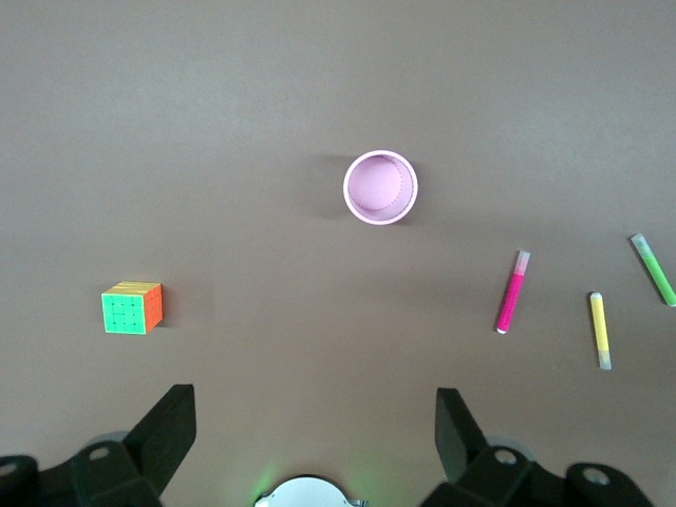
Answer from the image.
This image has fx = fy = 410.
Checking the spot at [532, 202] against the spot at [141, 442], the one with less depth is the spot at [141, 442].
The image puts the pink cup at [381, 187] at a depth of 587 mm.
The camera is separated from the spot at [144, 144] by 579 mm.
